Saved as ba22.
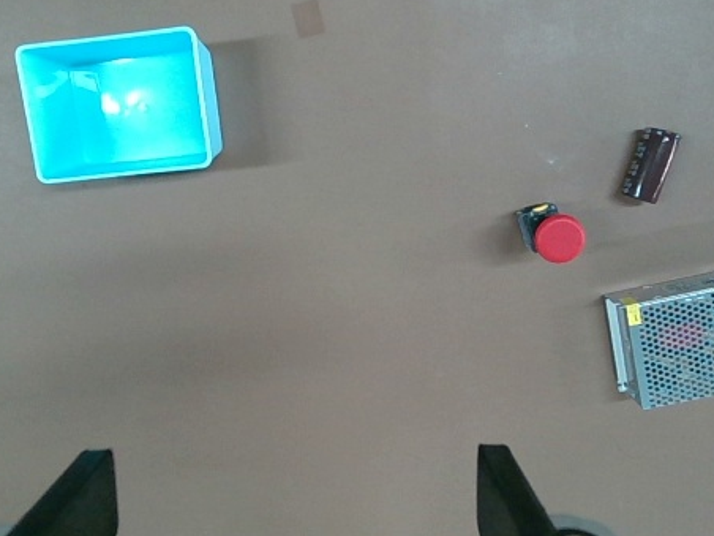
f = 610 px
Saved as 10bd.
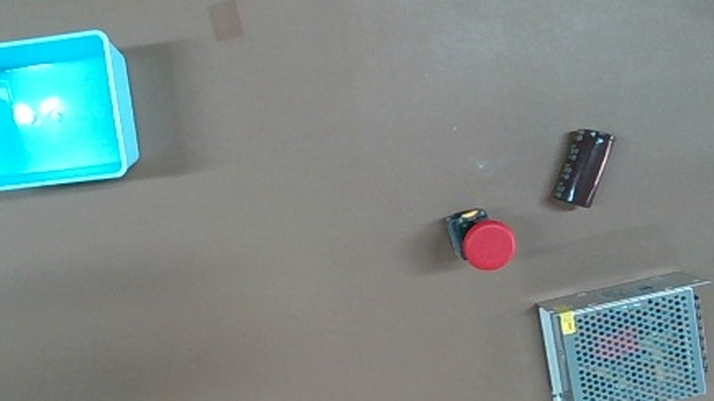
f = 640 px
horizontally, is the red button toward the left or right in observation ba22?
right

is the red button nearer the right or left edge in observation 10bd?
right

